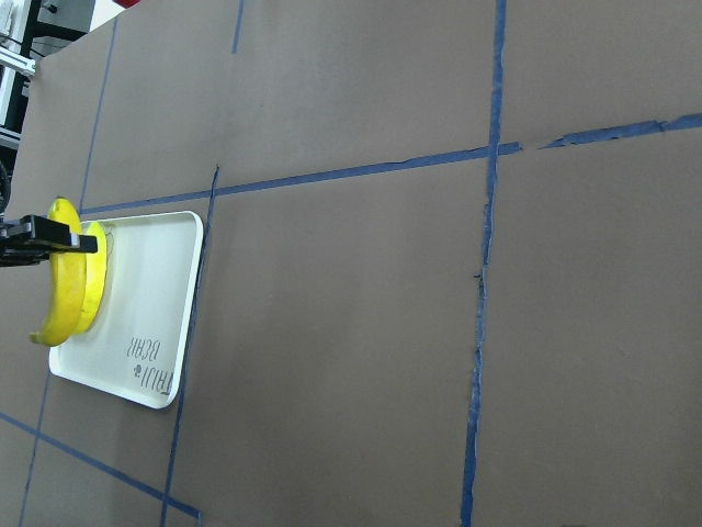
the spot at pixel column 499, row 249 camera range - 42.8 centimeters.
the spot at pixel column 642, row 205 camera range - 36.7 centimeters.
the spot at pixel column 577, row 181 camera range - 39.8 centimeters.
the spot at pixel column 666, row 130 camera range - 36.6 centimeters.
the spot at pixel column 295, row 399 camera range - 53.6 centimeters.
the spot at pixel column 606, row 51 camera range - 40.3 centimeters.
